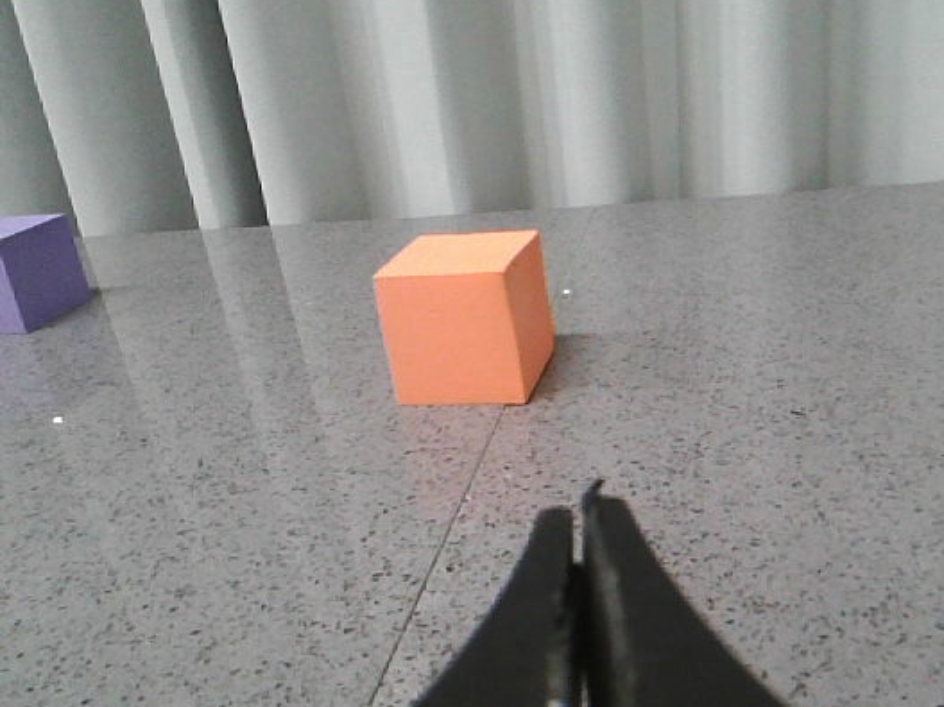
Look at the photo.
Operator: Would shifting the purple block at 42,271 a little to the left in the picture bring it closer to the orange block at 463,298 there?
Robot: no
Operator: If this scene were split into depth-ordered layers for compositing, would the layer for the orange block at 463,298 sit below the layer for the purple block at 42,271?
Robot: no
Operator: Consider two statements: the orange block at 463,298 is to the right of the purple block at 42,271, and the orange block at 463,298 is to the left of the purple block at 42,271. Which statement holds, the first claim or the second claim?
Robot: the first claim
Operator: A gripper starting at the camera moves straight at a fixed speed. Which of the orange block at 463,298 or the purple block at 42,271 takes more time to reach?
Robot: the purple block
